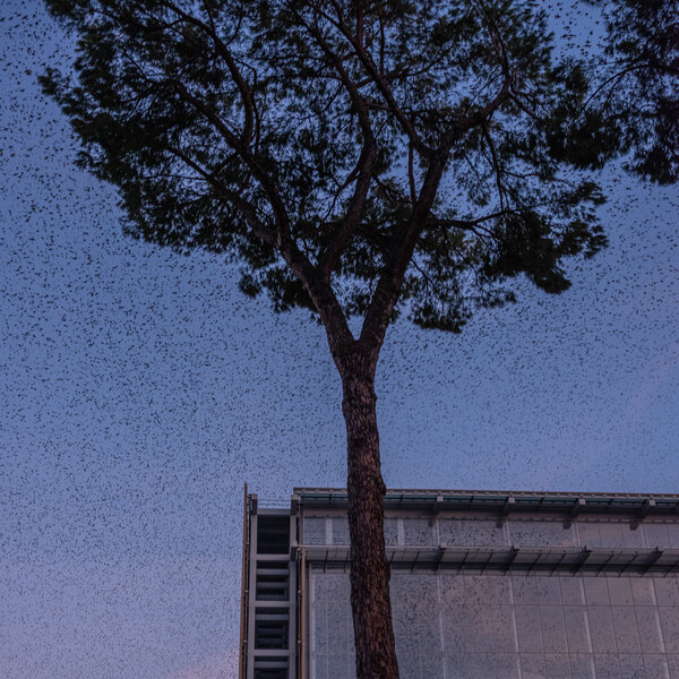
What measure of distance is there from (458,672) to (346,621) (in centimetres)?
368

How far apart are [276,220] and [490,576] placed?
19.0 meters

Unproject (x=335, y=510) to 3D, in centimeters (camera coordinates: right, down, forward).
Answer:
(-14, 589, 2830)

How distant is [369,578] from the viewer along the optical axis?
26.7ft

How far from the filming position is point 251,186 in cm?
1310

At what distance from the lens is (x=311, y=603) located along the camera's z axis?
1019 inches

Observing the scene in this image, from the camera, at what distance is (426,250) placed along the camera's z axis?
13.8 m

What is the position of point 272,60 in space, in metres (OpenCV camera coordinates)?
(-1.07, -4.43, 13.09)

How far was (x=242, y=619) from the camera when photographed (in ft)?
90.2

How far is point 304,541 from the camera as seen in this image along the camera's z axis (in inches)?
1089

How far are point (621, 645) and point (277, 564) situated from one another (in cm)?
1144

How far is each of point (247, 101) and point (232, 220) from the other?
7.13ft

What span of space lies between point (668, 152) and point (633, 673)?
60.9 feet

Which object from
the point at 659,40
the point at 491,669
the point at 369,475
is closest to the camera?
the point at 369,475

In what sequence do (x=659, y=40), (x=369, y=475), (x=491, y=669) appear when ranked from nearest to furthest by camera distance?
1. (x=369, y=475)
2. (x=659, y=40)
3. (x=491, y=669)

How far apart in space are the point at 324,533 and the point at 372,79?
61.4ft

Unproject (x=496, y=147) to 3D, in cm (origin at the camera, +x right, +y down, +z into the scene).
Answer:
(262, -320, 1377)

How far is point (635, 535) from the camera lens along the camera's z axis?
2836 centimetres

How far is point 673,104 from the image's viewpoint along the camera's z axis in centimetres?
1295

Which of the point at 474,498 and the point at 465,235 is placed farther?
the point at 474,498

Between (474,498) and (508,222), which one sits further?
(474,498)

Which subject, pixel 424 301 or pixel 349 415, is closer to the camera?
pixel 349 415

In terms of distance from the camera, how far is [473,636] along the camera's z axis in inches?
1005
